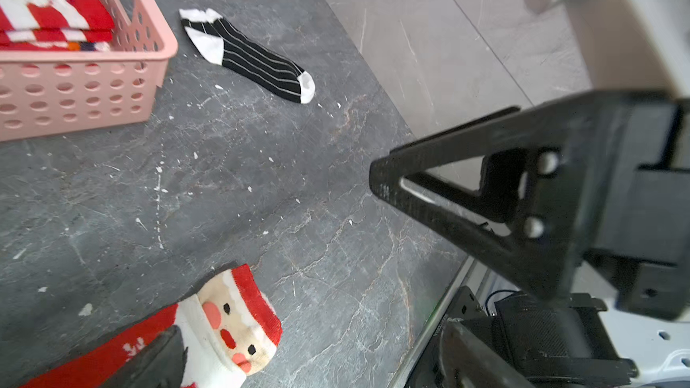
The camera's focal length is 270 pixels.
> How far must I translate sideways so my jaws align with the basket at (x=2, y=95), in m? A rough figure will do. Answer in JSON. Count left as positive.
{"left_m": 0.19}
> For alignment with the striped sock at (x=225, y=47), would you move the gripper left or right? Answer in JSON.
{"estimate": "left"}
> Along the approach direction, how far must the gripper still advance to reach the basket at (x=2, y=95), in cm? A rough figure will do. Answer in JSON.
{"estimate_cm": 10}
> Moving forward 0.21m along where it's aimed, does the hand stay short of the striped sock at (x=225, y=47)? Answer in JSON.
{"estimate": true}
